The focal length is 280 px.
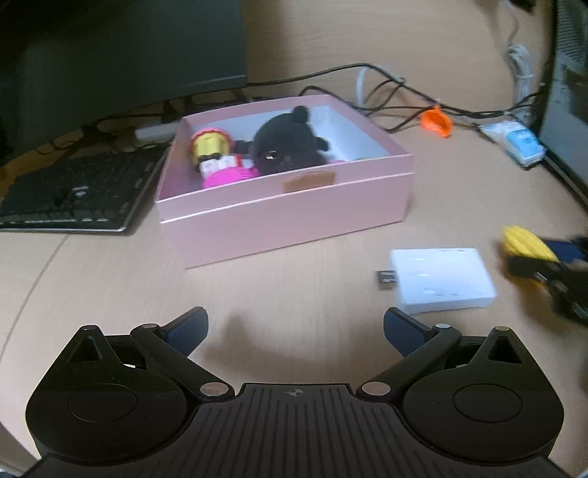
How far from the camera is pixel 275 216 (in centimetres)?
19.9

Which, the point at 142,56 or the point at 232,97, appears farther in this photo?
the point at 232,97

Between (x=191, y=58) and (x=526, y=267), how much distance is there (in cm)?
42.1

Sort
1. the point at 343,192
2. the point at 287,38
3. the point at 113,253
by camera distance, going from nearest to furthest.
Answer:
1. the point at 343,192
2. the point at 113,253
3. the point at 287,38

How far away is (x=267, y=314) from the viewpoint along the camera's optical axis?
18.1 cm

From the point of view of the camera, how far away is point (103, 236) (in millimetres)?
248

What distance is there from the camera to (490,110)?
0.40 m

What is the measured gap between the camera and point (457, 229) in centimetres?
23.0

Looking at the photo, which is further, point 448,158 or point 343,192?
point 448,158

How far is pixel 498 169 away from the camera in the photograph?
0.32 metres

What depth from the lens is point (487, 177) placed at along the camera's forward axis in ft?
0.98

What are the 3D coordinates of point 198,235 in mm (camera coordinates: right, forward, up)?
(-71, 192, 5)

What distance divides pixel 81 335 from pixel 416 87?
54.0 centimetres

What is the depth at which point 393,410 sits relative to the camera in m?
0.05

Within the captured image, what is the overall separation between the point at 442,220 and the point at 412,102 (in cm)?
29.7

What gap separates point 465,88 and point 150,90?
532 millimetres

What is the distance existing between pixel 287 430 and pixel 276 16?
1.649 ft

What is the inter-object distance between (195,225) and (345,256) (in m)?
0.12

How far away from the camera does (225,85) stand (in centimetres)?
30.6

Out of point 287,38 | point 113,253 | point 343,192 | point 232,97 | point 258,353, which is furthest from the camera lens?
point 232,97

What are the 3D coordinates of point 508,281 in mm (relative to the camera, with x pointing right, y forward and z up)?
(183, 182, -33)

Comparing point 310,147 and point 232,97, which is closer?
point 310,147

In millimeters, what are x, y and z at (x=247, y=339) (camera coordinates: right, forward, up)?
(-31, 167, -62)
